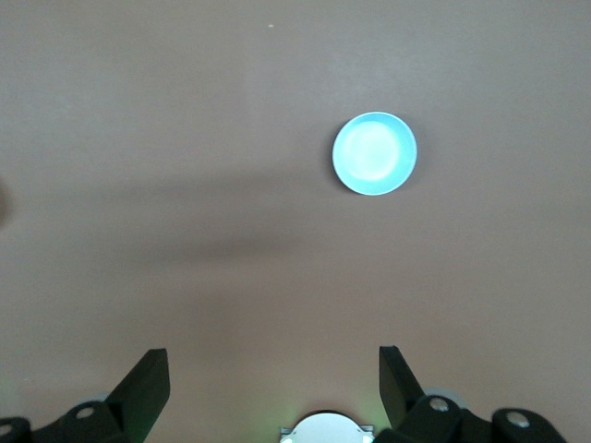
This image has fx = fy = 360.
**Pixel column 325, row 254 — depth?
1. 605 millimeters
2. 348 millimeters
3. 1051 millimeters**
1.

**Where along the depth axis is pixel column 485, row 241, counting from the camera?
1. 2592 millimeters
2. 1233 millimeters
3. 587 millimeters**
3.

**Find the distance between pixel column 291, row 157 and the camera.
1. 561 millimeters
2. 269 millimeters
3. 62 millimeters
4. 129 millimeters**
1.

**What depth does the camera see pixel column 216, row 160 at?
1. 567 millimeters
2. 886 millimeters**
1.

